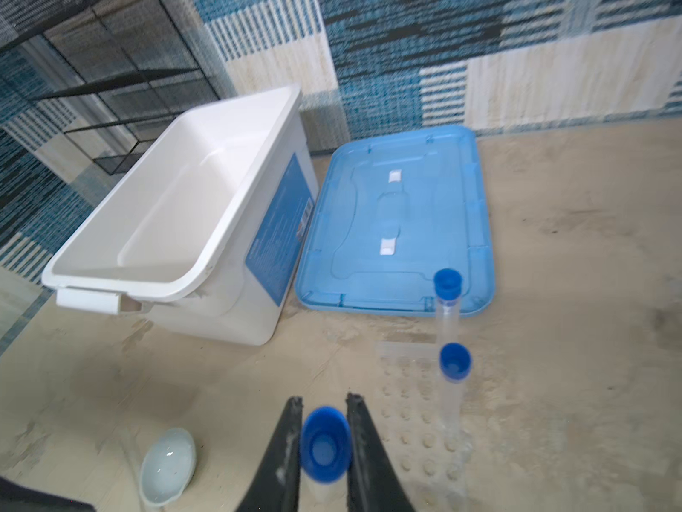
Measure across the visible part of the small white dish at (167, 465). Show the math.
Physical size ≈ 5.9 cm
Opposite edges: (144, 455), (189, 482)
Size in pixels = √((189 - 144)² + (482 - 455)²) = 52 px
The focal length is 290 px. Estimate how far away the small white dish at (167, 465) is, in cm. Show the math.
Distance from the camera = focal length × physical size / size in pixels = 290 × 5.9 / 52 = 32.9 cm
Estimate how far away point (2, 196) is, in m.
0.597
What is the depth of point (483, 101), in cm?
47.2
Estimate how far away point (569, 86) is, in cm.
42.4
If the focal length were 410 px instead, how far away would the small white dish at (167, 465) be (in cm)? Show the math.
Distance from the camera = focal length × physical size / size in pixels = 410 × 5.9 / 52 = 46.5 cm
